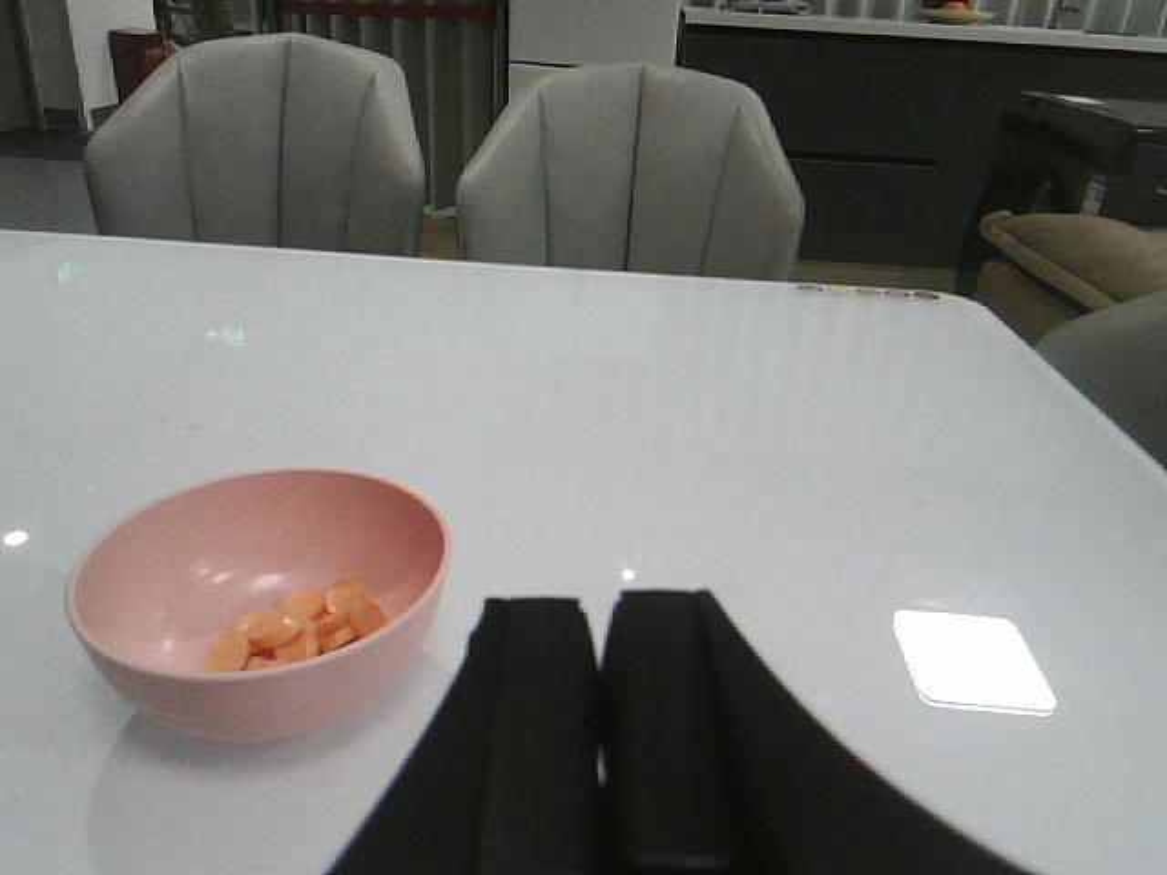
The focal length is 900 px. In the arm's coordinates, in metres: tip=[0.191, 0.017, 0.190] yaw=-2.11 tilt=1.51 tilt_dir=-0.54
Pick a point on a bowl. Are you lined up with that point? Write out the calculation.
Bowl: pixel (216, 551)
Going straight down, the gripper lands at: (601, 662)
Offset right in the picture ~ -0.152 m
Offset up in the picture ~ 0.221 m
Picture right, in the arm's axes = (cos(yaw), sin(yaw)) = (cos(-2.11), sin(-2.11)) = (-0.513, -0.858)
Picture up, in the arm's axes = (-sin(yaw), cos(yaw)) = (0.858, -0.513)
Move = offset right * picture right + offset up * picture up = -0.152 * (-0.513, -0.858) + 0.221 * (0.858, -0.513) = (0.268, 0.017) m
Target = tip + move = (0.191, 0.017) + (0.268, 0.017) = (0.459, 0.034) m
Distance to move = sqrt(0.268**2 + 0.017**2) = 0.269 m
Lined up (within 0.02 m)? 0.269 >= 0.02, so no
